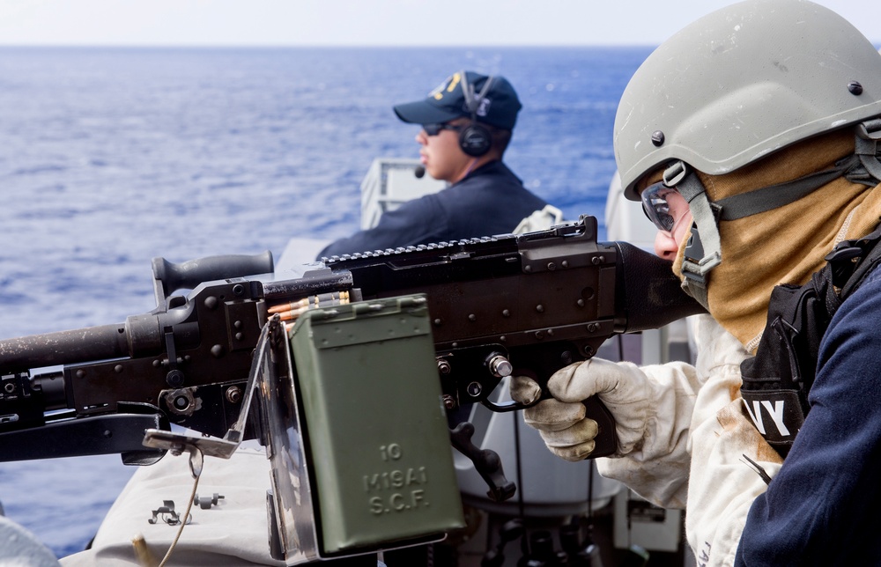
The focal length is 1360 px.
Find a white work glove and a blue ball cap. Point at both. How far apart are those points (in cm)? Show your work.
White work glove: pixel (570, 406), depth ≈ 133.4 cm
Blue ball cap: pixel (456, 102), depth ≈ 236.0 cm
Gap across the image ≈ 44.6 cm
Depth gap = 236.0 - 133.4 = 102.6 cm
Distance = √(gap across the image² + depth gap²) = √(44.6² + 102.6²) = 111.9 cm
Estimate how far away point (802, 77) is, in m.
1.177
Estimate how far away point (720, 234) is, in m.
1.190
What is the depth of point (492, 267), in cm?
129.8
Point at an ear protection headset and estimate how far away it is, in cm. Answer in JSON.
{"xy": [475, 130], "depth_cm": 232.4}
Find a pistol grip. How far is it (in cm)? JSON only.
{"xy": [602, 427], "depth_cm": 133.3}
